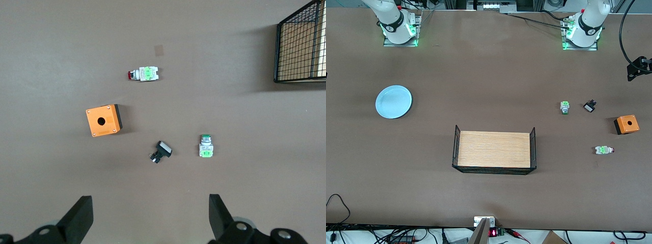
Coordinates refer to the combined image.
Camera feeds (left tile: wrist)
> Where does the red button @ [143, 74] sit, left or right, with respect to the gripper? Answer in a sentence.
The red button @ [143, 74] lies to the gripper's left.
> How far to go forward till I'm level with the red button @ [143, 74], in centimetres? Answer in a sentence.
Projected onto the approach axis, the distance from the fingertips to the red button @ [143, 74] comes to 39.1 centimetres.
